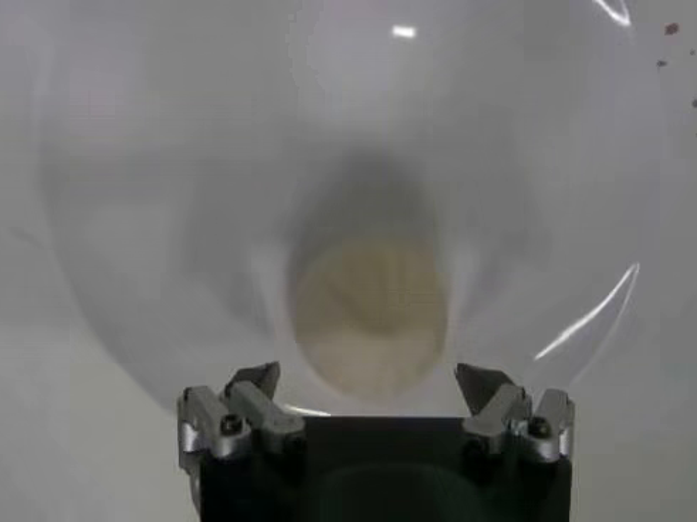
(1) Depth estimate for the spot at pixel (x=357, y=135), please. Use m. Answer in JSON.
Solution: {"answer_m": 0.258}
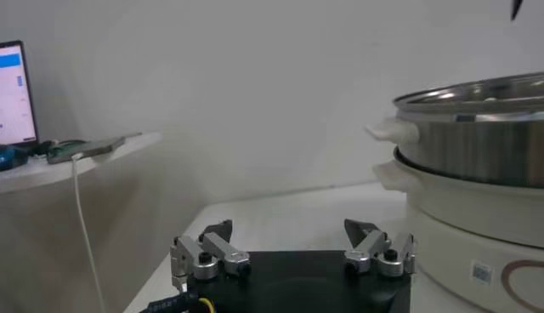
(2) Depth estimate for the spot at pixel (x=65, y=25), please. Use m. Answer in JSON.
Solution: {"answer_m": 0.662}
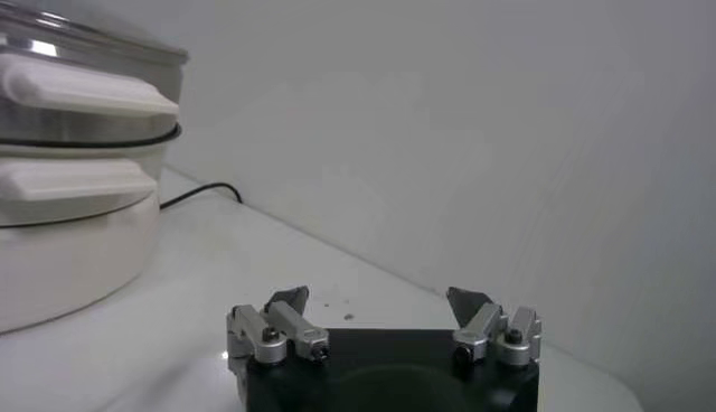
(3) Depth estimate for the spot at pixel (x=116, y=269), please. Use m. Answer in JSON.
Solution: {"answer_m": 0.319}
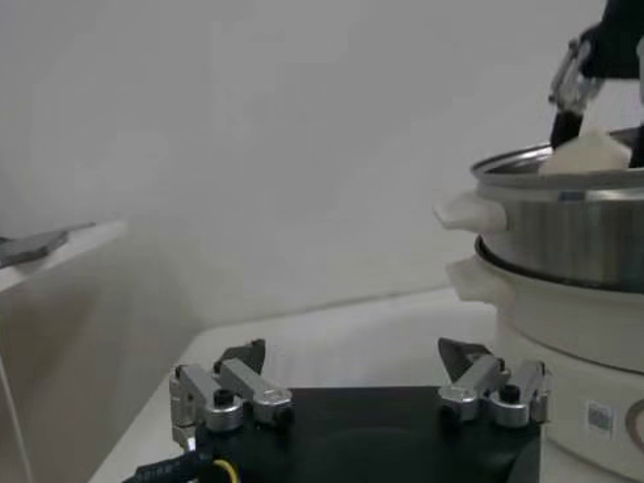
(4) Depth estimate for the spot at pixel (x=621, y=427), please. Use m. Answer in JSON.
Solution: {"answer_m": 0.268}
